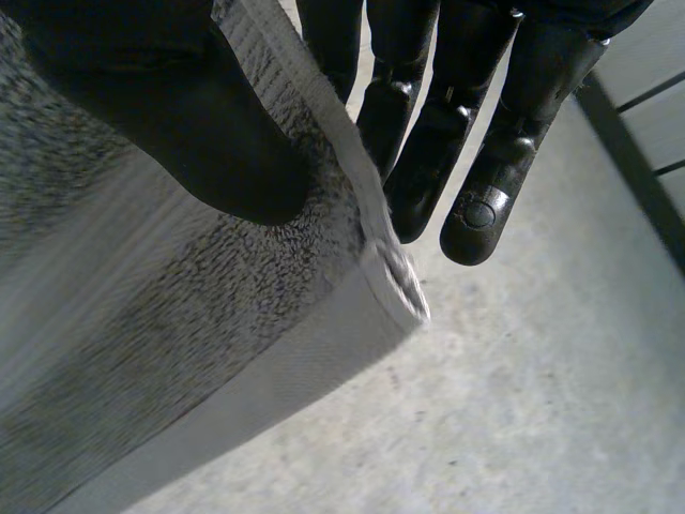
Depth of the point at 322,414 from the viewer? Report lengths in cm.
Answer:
64.5 centimeters.
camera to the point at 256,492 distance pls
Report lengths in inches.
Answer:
22.4 inches.
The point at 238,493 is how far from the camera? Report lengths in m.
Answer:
0.553 meters.
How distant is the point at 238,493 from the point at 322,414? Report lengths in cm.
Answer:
15.8 centimeters.
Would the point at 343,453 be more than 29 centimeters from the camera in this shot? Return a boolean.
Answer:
True
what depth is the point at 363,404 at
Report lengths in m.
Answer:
0.691 meters.
